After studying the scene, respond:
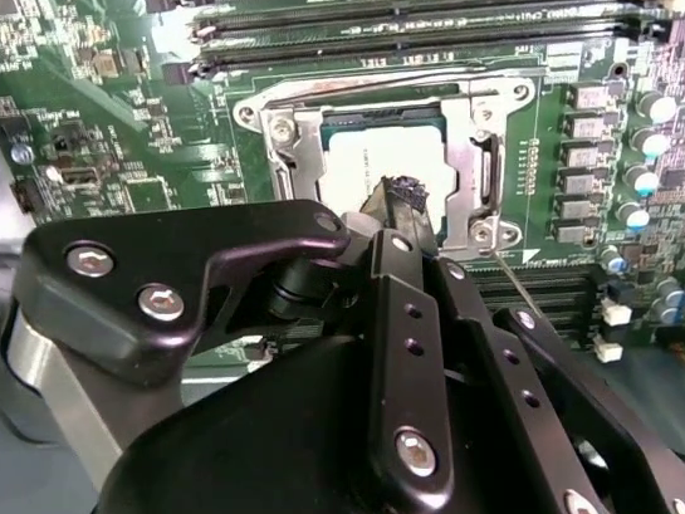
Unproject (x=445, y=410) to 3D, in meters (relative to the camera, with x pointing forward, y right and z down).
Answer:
(0.074, 0.015, 0.023)

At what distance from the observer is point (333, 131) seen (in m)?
0.17

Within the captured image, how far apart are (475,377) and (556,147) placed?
115 millimetres

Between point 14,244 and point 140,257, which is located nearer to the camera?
point 140,257

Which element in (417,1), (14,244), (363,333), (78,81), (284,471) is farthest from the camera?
(14,244)

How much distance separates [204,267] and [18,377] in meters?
0.03

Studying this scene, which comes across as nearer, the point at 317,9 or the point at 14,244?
the point at 317,9

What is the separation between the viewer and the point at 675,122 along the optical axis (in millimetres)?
168

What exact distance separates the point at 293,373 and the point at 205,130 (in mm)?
125

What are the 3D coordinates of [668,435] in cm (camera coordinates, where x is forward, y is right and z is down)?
(18.6, 12.3, 6.8)

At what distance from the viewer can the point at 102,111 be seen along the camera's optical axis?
0.18 m

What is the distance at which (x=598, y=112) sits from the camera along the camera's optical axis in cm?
16.6

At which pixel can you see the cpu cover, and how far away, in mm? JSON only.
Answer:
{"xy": [280, 153], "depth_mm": 176}

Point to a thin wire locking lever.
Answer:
(512,278)

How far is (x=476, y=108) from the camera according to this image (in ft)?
0.53

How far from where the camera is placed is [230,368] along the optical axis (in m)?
0.24

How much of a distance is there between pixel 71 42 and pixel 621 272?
0.22 m

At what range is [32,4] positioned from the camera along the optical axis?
0.520 feet

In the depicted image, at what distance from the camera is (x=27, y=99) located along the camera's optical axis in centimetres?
17.6
